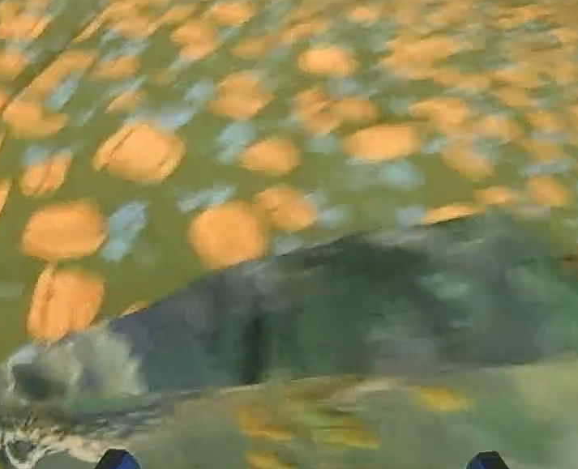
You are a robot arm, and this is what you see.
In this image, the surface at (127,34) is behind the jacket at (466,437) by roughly 10.1 inches.
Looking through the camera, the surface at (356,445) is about 5.0 inches away.
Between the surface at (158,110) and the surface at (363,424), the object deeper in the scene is the surface at (158,110).
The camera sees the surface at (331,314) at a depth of 6.4 inches.
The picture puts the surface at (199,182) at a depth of 9.9 inches.
